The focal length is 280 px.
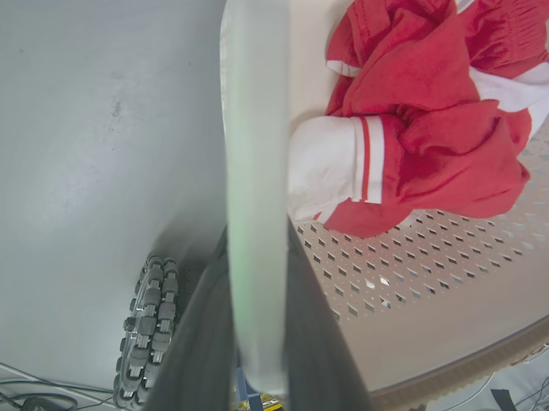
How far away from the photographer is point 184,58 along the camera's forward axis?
343 millimetres

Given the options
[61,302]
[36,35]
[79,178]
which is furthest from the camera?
[61,302]

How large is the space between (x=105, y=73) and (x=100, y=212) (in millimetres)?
199

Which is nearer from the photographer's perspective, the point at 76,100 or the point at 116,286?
the point at 76,100

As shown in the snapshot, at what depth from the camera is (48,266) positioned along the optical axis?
1.409 feet

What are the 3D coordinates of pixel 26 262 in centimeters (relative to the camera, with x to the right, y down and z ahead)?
(-39.2, 9.2, 42.0)

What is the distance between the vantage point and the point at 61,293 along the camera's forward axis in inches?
17.98

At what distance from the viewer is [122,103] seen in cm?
35.1

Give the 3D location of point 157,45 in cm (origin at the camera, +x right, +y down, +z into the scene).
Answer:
(-14.4, -19.7, 33.0)

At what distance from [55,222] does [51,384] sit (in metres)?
0.406

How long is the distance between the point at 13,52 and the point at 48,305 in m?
0.399

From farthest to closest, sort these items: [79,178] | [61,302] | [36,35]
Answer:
[61,302]
[79,178]
[36,35]

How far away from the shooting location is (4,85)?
31.2cm

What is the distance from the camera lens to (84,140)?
36.1 cm

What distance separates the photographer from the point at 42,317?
1.542ft

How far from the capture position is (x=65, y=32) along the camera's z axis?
304 millimetres

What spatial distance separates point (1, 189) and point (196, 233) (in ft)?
0.914

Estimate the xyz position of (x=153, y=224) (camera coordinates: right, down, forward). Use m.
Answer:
(-0.192, 0.030, 0.438)

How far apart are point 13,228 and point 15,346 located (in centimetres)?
26.3

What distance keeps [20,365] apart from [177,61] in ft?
2.100

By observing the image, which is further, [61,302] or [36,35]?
[61,302]

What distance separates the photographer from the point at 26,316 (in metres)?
0.462

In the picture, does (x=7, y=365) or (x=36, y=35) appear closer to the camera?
(x=36, y=35)
